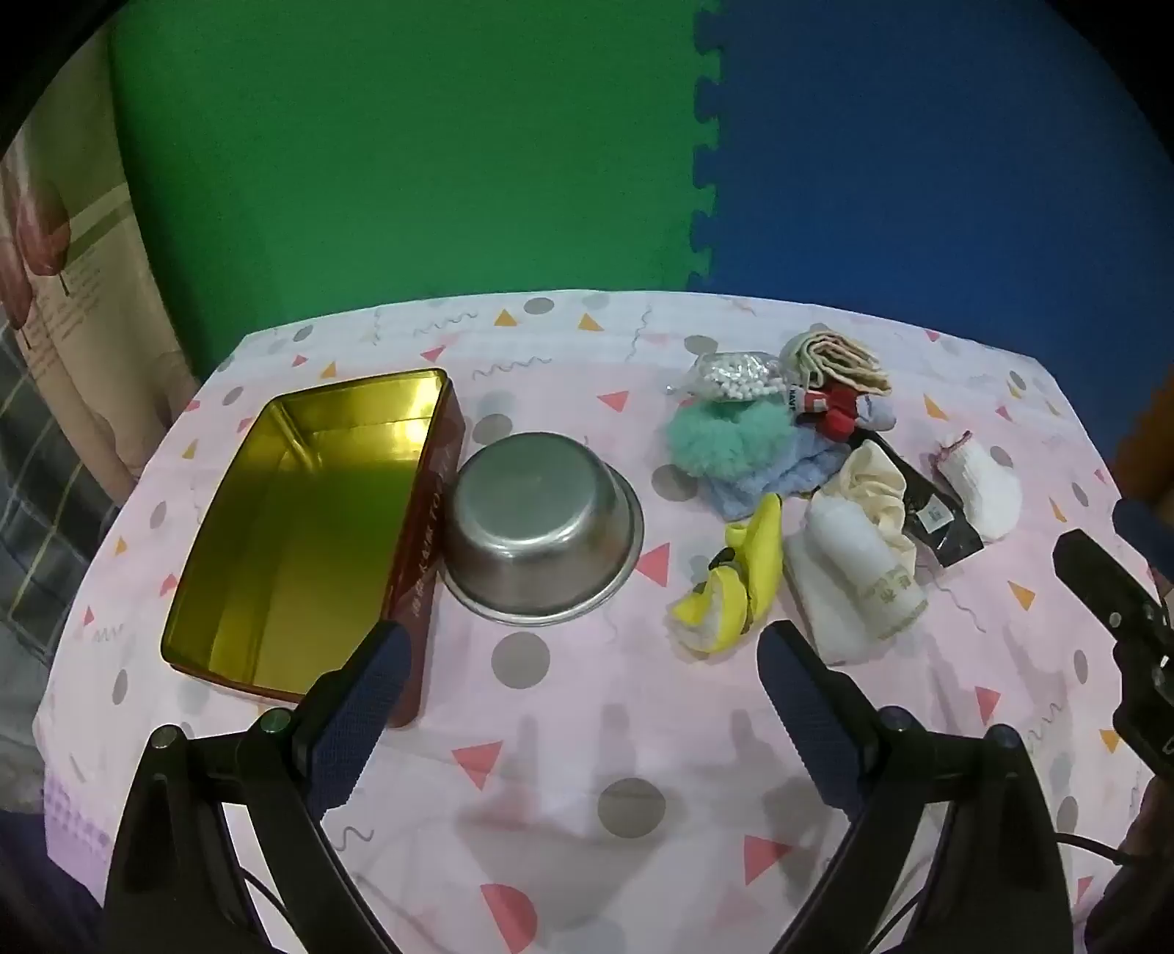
What's the 3D distance the round stainless steel bowl at (544,528) to the white knitted sock at (968,459)?
(1) 15.7 cm
(2) 30.9 cm
(3) 60.5 cm
(4) 118.6 cm
Answer: (2) 30.9 cm
Give me the width of the round stainless steel bowl, please.
(1) 5.9 cm
(2) 11.6 cm
Answer: (2) 11.6 cm
Please tell me whether the round stainless steel bowl or the blue cloth at (808,459) is farther from the camera.
(1) the round stainless steel bowl
(2) the blue cloth
Answer: (2) the blue cloth
